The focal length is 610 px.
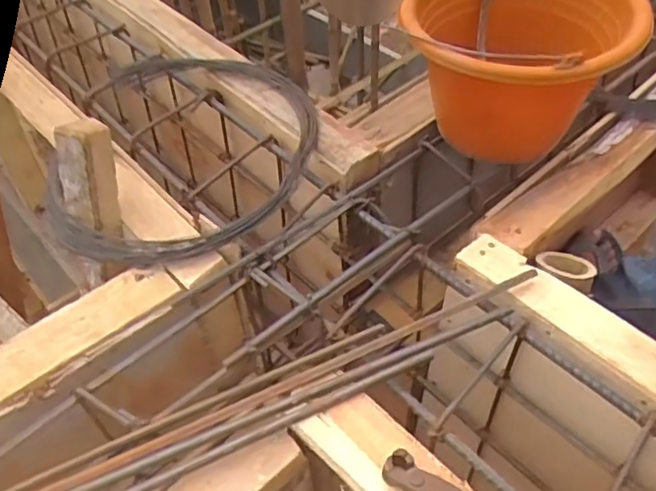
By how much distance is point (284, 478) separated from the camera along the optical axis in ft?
1.71

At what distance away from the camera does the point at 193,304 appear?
0.63 metres

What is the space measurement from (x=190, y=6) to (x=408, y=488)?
2259 mm

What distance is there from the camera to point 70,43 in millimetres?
1091

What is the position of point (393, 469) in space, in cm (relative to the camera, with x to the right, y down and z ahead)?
(5.1, 17.5, 47.8)

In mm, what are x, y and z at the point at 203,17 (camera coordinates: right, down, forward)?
(-481, -882, 2368)

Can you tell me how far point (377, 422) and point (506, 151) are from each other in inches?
14.47

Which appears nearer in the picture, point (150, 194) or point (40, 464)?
point (40, 464)

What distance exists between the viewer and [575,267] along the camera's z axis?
668 millimetres

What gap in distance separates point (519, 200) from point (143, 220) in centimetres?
42.9

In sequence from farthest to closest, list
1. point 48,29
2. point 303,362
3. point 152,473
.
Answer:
point 48,29, point 303,362, point 152,473

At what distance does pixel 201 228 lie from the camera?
65.8 centimetres

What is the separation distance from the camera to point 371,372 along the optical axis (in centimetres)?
55.3

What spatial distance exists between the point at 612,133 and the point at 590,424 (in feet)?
1.21

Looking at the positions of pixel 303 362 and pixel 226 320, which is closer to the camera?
pixel 303 362

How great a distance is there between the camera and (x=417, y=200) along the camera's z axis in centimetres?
85.9

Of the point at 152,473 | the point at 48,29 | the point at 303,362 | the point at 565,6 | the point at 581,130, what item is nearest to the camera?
the point at 152,473

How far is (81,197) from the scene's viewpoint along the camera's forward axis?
62.9cm

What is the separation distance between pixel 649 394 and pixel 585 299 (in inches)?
4.12

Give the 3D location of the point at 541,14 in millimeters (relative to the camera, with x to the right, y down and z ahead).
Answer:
(250, -271, 717)

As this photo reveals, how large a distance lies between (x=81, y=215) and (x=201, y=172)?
0.38 metres

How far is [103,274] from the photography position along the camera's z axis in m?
0.69
